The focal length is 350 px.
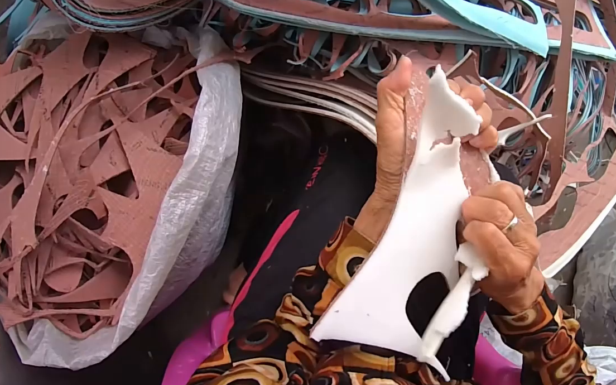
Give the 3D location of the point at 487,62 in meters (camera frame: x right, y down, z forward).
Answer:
(0.314, -0.243, 0.532)

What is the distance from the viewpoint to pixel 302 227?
0.447 meters

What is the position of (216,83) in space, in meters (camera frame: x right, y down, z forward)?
(-0.109, -0.121, 0.371)

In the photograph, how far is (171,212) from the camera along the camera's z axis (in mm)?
327

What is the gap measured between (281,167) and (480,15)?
51.9 centimetres

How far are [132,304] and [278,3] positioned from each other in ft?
1.208

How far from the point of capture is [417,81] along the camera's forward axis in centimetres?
43.8

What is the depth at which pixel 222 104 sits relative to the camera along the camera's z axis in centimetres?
37.2

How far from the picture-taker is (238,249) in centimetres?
81.6

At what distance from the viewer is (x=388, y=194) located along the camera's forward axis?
0.241 metres

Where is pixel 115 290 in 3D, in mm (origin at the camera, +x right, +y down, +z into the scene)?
(-248, 116, 370)

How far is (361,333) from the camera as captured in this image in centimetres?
21.7

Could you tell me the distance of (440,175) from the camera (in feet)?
0.728

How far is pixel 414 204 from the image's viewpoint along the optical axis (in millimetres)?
219

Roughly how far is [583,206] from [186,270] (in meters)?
0.667

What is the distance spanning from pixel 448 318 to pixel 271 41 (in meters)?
0.463
